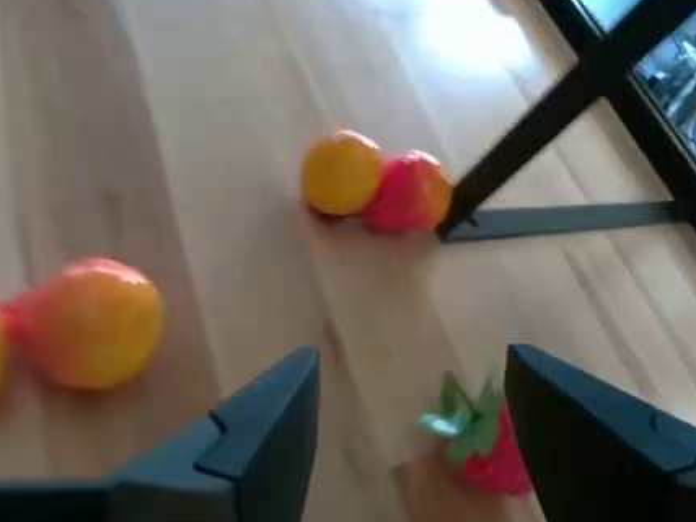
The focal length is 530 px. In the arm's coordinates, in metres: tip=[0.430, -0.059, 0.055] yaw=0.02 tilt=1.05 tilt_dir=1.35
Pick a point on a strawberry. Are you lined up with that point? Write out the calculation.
Strawberry: at (480, 441)
Spot straight below the gripper: (324, 454)
Offset right in the picture ≈ 0.042 m
Offset up in the picture ≈ 0.003 m
Picture right, in the arm's axes = (cos(yaw), sin(yaw)) = (cos(0.02), sin(0.02)) = (1.000, 0.020)
Picture up, in the arm's axes = (-sin(yaw), cos(yaw)) = (-0.020, 1.000)
Move = offset right × picture right + offset up × picture up = 0.042 × (1.000, 0.020) + 0.003 × (-0.020, 1.000) = (0.042, 0.004) m
Goal = tip + move = (0.430, -0.059) + (0.042, 0.004) = (0.472, -0.055) m
Distance to move = √(0.042² + 0.004²) = 0.042 m
Lined up (within 0.02 m)? 0.042 ≥ 0.02, so no
